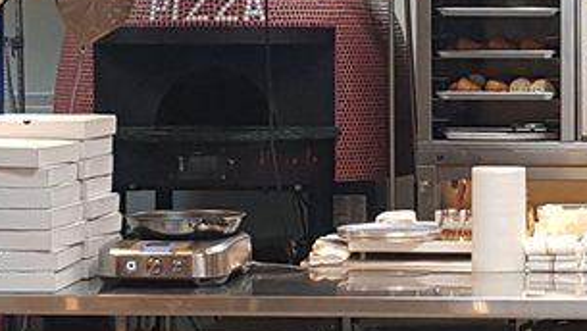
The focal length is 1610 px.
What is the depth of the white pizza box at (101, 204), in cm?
424.4
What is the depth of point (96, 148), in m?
4.199
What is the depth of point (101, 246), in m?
4.176
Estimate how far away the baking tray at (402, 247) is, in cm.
433.6
